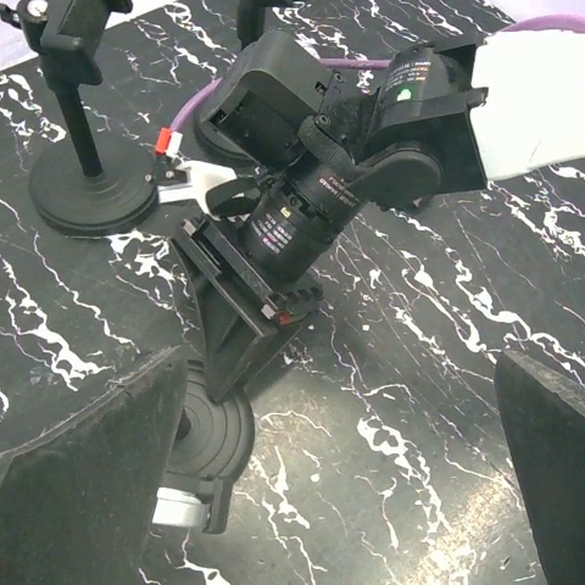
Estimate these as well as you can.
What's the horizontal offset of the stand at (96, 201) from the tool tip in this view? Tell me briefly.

22cm to the left or so.

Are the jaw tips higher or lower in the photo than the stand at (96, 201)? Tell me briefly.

In the photo, the jaw tips appear lower than the stand at (96, 201).

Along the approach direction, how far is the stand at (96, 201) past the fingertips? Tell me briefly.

Looks like 28cm.

